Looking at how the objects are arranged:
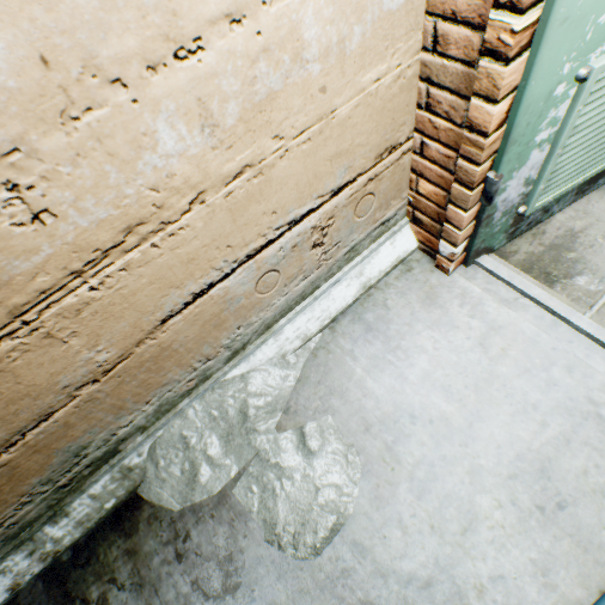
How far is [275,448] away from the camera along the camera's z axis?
5.09 ft

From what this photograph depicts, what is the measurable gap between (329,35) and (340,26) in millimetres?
37

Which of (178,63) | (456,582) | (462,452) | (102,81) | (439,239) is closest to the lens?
(102,81)

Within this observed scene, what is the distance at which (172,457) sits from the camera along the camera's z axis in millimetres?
1540

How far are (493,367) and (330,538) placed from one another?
93 centimetres

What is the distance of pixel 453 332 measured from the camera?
5.58 feet

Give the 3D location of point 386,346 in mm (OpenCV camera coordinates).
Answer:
(380, 196, 1721)

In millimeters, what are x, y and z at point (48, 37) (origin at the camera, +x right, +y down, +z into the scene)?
(-413, -431, 619)

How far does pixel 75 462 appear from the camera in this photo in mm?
1358

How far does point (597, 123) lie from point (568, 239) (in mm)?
590

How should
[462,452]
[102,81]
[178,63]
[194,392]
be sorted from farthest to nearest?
1. [194,392]
2. [462,452]
3. [178,63]
4. [102,81]

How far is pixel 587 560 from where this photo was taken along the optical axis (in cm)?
124

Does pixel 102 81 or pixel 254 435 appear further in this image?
pixel 254 435

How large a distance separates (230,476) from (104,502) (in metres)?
0.50

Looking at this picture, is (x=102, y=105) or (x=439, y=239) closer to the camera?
(x=102, y=105)

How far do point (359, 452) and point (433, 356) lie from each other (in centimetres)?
52

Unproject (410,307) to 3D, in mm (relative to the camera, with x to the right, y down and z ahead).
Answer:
(509, 25, 1796)

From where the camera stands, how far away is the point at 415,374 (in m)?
1.63

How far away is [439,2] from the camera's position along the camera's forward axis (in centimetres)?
106

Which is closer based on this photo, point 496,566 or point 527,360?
point 496,566

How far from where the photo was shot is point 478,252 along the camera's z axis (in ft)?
5.87

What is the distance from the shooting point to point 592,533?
4.18 feet

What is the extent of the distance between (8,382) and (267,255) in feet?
2.66
